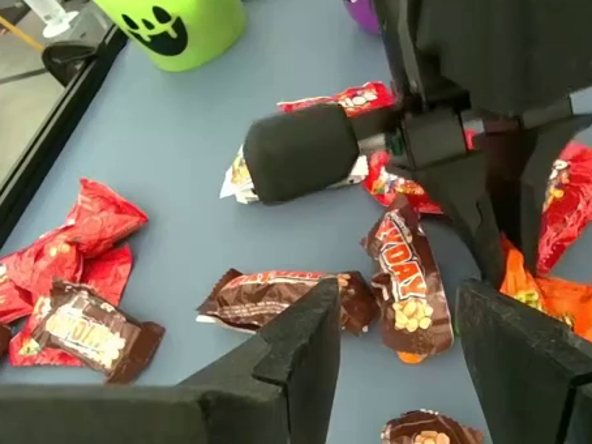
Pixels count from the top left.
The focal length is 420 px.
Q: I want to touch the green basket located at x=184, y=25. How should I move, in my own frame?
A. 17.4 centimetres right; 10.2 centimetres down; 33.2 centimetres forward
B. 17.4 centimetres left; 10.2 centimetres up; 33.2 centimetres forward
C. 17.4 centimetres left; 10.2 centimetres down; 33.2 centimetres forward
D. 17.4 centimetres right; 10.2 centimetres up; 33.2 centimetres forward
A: B
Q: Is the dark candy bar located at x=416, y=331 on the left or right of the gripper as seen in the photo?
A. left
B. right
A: B
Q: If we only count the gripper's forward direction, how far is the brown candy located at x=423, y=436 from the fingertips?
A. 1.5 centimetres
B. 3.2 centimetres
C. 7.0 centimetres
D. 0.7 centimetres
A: B
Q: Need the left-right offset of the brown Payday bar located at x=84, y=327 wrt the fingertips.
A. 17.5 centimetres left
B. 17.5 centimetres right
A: A
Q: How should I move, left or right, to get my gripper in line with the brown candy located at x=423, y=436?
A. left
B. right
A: B
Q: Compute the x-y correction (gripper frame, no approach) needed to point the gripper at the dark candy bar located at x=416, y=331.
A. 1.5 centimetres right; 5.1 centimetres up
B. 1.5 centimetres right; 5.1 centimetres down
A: B
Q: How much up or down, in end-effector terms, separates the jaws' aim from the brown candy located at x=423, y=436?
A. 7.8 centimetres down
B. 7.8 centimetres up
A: A
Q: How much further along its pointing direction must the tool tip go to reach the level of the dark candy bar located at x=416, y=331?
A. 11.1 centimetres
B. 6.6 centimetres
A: B
